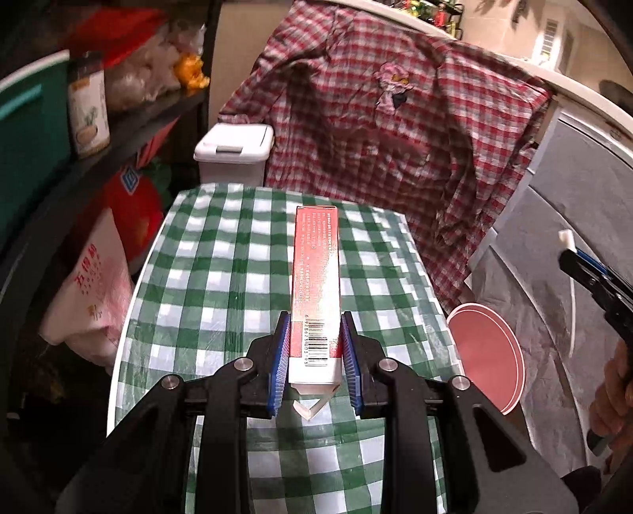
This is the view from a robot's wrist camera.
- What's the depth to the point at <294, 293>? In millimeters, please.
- 124 millimeters
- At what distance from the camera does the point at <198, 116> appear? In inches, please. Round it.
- 24 inches
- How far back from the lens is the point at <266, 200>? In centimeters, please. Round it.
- 44 centimeters
